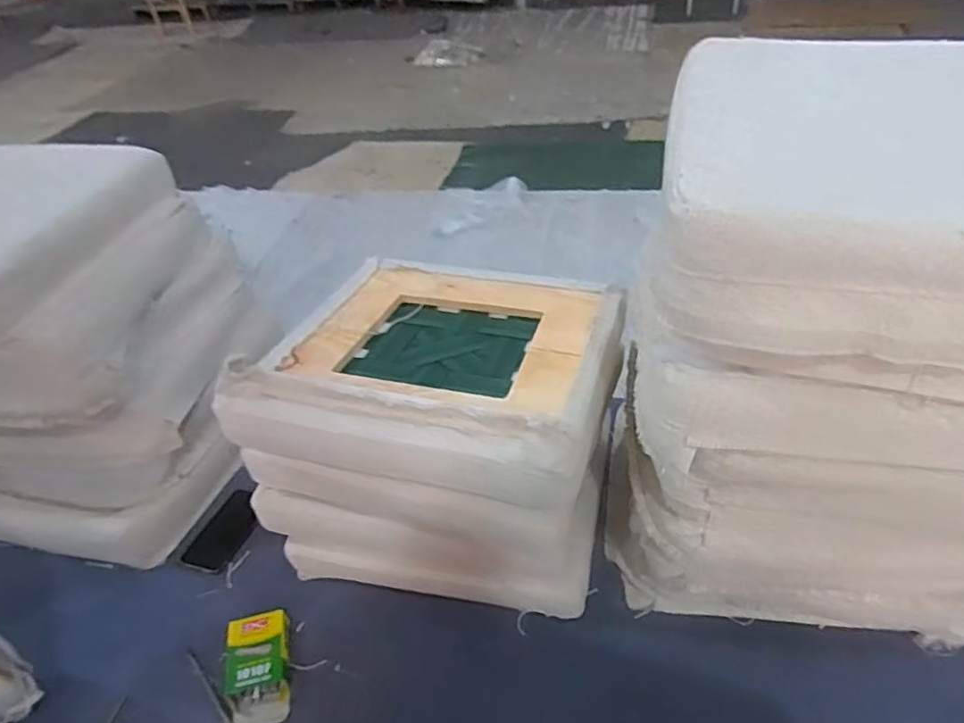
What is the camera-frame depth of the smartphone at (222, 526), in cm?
106.8
